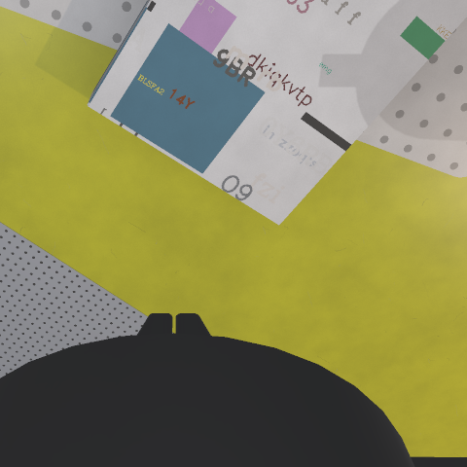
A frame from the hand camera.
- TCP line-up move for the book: right by 5.9 cm, then up by 0.1 cm
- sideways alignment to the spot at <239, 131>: right by 4.4 cm
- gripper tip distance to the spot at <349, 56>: 26.8 cm
